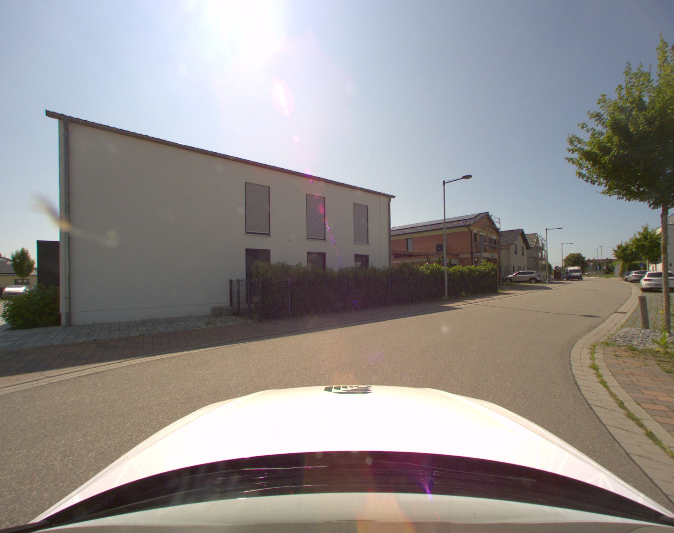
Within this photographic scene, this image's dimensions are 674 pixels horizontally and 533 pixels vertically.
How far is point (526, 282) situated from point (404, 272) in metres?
28.3

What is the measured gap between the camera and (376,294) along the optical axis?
12.4 metres

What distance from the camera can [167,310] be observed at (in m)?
10.1

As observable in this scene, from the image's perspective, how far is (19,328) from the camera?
27.0ft

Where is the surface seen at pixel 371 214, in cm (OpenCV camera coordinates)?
(197, -283, 1607)

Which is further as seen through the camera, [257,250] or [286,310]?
[257,250]

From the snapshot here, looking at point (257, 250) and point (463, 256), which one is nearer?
point (257, 250)

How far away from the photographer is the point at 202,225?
10869mm

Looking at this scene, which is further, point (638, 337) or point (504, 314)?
point (504, 314)

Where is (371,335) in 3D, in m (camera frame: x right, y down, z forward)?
(0.89, 1.71, 7.20)

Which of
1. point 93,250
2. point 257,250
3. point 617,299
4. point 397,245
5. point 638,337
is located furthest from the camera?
point 397,245

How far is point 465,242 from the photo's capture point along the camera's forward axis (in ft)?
90.8

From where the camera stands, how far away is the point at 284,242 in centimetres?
1283

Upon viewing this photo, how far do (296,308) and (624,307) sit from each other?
13564 mm

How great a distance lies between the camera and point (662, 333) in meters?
5.13

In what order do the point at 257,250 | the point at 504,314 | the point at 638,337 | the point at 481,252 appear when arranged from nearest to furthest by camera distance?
the point at 638,337
the point at 504,314
the point at 257,250
the point at 481,252

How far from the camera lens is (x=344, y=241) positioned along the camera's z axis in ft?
48.7

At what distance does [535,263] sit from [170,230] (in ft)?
191

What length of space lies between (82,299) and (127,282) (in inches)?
46.3

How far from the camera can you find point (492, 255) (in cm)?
2850

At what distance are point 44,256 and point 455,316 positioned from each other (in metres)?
15.1

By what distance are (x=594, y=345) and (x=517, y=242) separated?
3992 centimetres

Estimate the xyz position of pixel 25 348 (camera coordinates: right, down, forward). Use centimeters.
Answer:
(-635, 165, 601)
